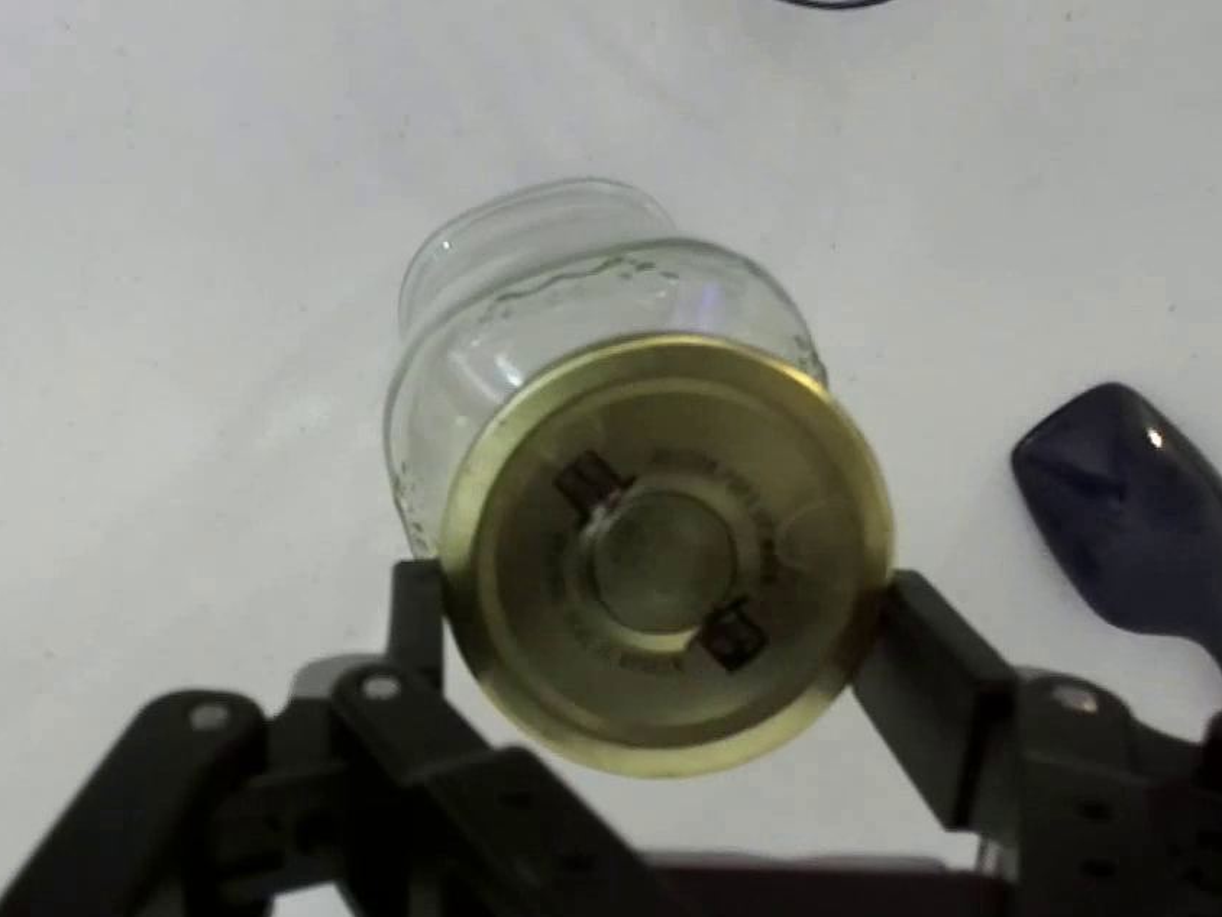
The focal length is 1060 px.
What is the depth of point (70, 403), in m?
0.324
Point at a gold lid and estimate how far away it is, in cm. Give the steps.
Pixel: (666, 530)
Opposite edges: (599, 766), (726, 342)
Size in the image = √((726 − 599)² + (766 − 342)²) = 443 px
Real size ≈ 6.5 cm
Depth = focal length × real size ÷ size in the image = 1060 × 6.5 ÷ 443 = 15.6 cm
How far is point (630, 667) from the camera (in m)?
0.156
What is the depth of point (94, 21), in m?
0.283
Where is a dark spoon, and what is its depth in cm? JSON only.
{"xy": [1137, 509], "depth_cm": 32.6}
